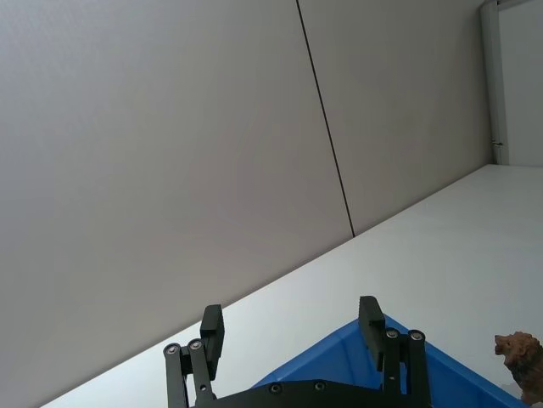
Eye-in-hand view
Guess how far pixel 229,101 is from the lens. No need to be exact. about 51 centimetres
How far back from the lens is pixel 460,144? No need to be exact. about 73 centimetres
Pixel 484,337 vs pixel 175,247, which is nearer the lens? pixel 484,337
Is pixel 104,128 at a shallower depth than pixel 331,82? yes
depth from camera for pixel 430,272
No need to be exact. about 49 centimetres
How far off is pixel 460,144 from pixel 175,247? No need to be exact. about 63 centimetres
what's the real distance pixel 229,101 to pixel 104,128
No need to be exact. about 18 centimetres
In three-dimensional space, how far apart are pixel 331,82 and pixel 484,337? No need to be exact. about 43 centimetres
